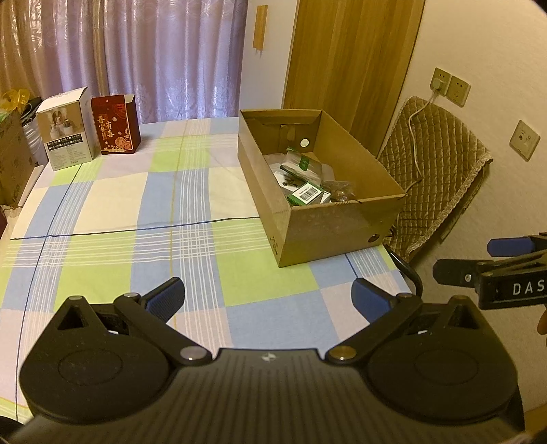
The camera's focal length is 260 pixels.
> Please identify which of the point at (455, 345) and the point at (326, 225) is nearest the camera.
The point at (455, 345)
> Please identify which of the point at (162, 79) and the point at (344, 110) is nearest the camera.
The point at (344, 110)
> Please identify which of the point at (223, 195) and the point at (141, 26) is nearest the camera.
The point at (223, 195)
> Measure how far the point at (344, 110) and the point at (326, 225) are from each other.
69 centimeters
> What's the distance to the point at (299, 41) from the camera position?
65 centimeters
> What is the direct line distance between the point at (299, 41) and the point at (223, 195)?
55 centimeters
